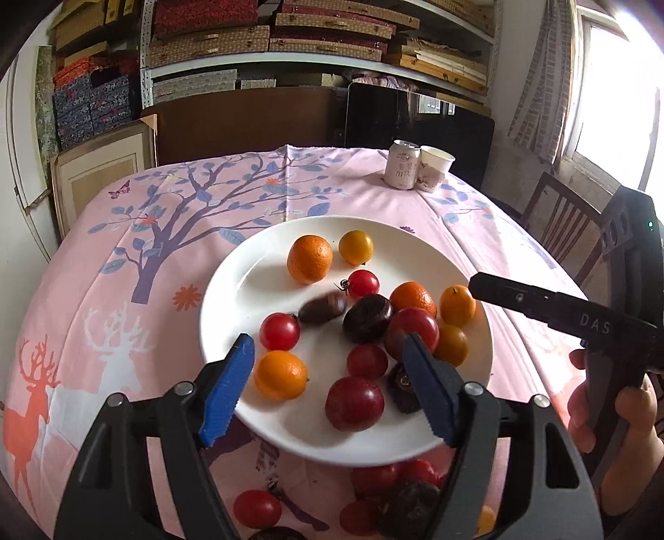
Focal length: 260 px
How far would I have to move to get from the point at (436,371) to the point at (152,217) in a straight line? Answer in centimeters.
It's about 42.7 cm.
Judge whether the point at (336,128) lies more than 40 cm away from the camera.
yep
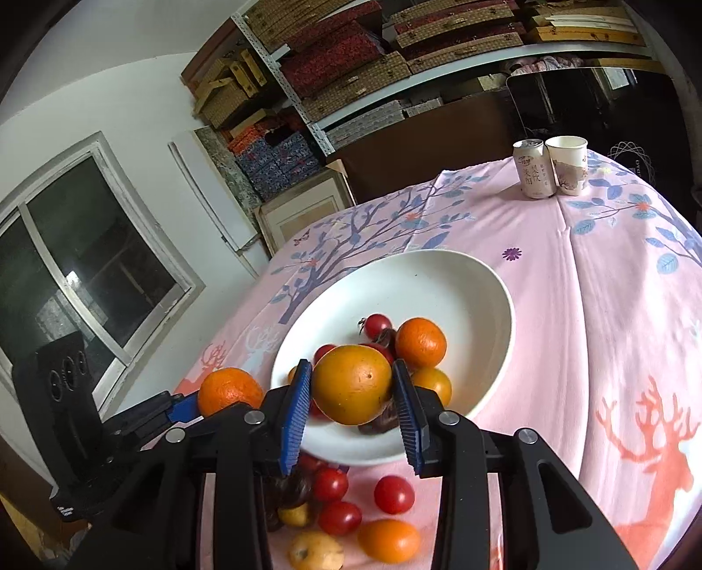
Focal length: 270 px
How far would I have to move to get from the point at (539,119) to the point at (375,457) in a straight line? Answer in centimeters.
It's about 117.0 cm.
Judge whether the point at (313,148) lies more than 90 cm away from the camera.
yep
